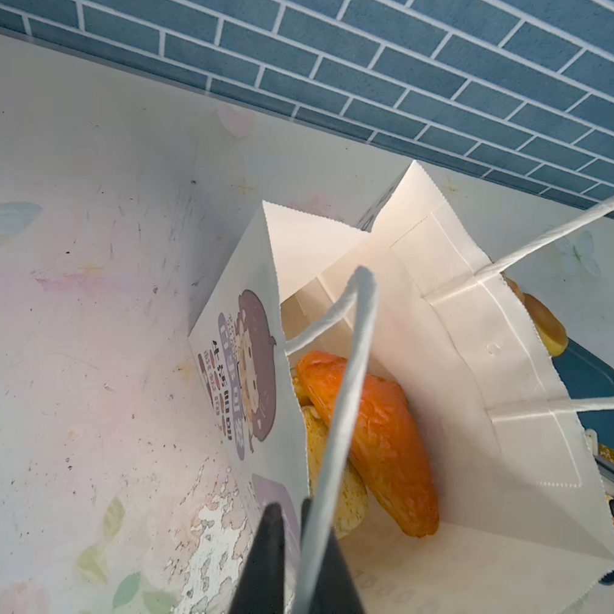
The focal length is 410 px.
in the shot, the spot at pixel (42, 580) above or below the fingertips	Below
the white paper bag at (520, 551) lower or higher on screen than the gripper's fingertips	Lower
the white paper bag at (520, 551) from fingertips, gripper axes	Right: 12 centimeters, down: 12 centimeters and forward: 7 centimeters
